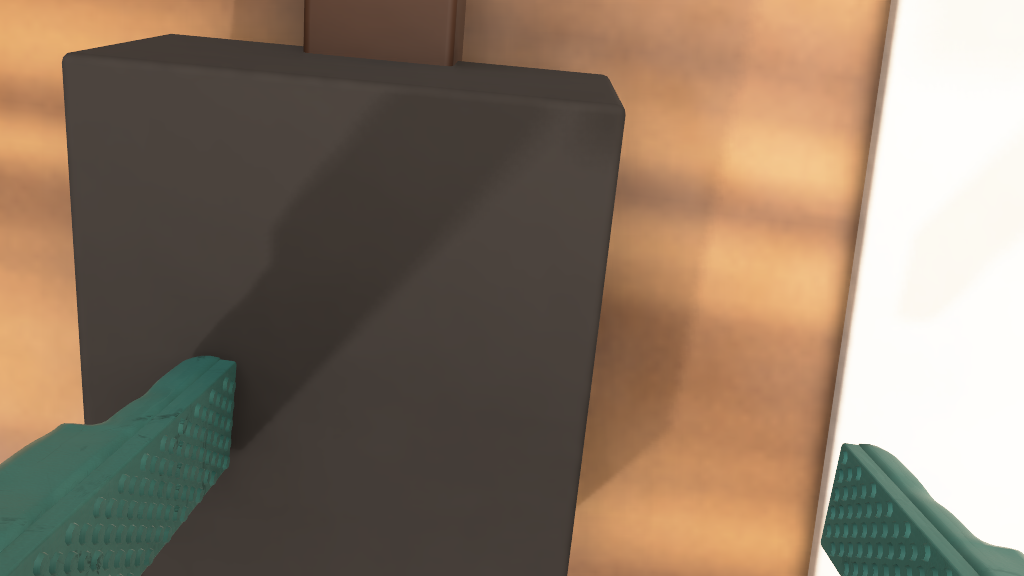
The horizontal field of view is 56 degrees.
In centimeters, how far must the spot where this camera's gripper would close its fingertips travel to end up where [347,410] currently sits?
4.1

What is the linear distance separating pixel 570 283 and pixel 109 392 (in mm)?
102

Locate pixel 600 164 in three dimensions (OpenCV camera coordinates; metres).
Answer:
(0.017, -0.024, 0.187)

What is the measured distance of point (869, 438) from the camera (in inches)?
10.35

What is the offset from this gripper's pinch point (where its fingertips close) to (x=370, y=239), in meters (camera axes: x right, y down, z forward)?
(-0.033, -0.045, -0.012)

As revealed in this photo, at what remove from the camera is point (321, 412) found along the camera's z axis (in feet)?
0.68

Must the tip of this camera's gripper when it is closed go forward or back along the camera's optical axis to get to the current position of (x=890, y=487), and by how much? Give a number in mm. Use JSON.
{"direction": "back", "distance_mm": 25}

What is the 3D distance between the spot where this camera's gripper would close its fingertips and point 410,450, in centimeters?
2.7

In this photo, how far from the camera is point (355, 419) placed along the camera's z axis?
20.6cm

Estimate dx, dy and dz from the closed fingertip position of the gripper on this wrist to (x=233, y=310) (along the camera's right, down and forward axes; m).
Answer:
(-0.063, -0.031, -0.006)

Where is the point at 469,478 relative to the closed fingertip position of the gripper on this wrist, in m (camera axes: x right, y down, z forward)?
(-0.014, 0.006, 0.005)

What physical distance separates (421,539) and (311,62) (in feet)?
0.35

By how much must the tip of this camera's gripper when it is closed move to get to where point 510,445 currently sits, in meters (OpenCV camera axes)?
(-0.005, -0.001, 0.002)

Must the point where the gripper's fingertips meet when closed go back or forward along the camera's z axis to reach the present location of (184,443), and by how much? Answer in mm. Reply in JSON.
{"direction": "back", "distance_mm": 34}

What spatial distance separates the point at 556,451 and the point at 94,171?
0.11 m

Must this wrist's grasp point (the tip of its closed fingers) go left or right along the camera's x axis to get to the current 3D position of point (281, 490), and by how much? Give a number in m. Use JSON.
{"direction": "left", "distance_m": 0.056}

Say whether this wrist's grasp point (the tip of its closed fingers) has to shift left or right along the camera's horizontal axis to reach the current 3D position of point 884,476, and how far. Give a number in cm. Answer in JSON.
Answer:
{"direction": "right", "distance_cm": 6.8}

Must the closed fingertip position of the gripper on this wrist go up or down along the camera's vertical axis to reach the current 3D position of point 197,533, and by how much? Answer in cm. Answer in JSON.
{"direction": "down", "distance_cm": 2.0}

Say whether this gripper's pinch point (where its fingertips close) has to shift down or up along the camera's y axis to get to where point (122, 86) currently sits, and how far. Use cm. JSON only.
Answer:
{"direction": "up", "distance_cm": 7.5}

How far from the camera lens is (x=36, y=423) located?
0.905 feet
